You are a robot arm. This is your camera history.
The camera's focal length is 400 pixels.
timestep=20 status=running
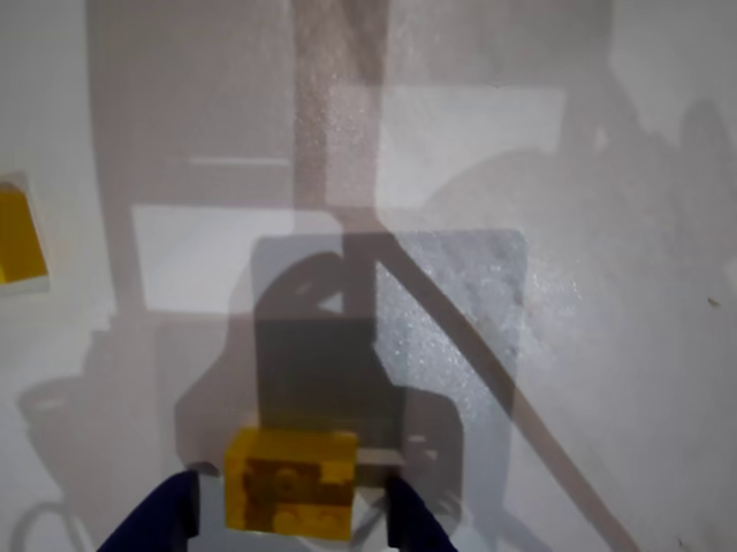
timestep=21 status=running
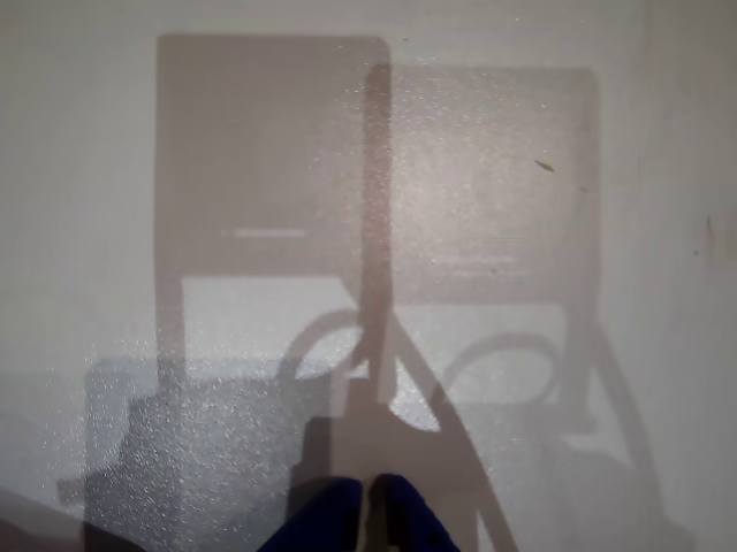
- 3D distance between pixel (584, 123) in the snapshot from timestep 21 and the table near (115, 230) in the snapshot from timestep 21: 126 millimeters
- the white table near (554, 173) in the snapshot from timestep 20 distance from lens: 71 millimeters
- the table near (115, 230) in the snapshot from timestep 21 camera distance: 102 millimeters
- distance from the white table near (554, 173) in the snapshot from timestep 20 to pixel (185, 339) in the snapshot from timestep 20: 80 millimeters
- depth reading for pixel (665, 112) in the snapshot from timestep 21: 109 millimeters
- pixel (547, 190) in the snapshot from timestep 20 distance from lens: 71 millimeters
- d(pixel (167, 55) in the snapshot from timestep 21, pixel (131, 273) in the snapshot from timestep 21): 57 millimeters
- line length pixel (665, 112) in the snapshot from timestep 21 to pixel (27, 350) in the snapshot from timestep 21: 181 millimeters
